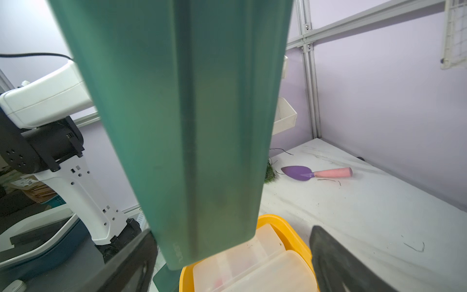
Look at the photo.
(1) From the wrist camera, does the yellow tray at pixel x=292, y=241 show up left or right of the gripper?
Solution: right
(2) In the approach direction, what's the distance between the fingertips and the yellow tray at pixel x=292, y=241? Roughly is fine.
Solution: 15 cm
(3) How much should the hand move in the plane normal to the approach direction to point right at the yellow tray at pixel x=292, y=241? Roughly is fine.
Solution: right 13 cm and down 23 cm
